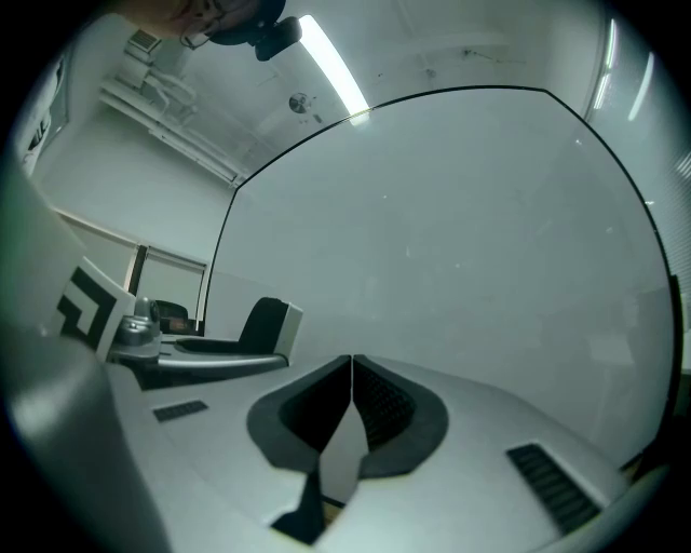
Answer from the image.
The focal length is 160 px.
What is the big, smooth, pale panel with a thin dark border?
It looks like a whiteboard.
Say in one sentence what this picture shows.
A wide-angle view past a gripper's dark-edged jaws shows a large whiteboard in a room with bright ceiling lights.
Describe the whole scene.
A fisheye camera looks over a silvery gripper with black-padded jaws toward a large pale board with a dark frame. On the left are another pale and black device and a panel with a black-and-white marker pattern. Overhead there are bright strip lights and pipes on a white ceiling, and part of a person's face is visible at the top.
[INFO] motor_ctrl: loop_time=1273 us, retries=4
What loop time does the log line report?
The log line reports a loop time of 1273 us.
How far is pixel (407, 214) from where the picture was taken, in cm? Return JSON.
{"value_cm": 21.3}
please estimate depth for pixel (272, 148)
Use cm. Return JSON.
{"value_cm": 192.9}
